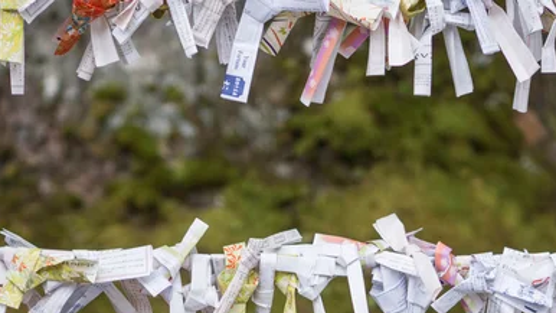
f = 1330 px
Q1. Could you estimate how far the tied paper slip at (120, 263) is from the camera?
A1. 976 millimeters

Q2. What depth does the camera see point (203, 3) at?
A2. 973 millimeters

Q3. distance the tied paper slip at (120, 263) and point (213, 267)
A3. 73 millimeters

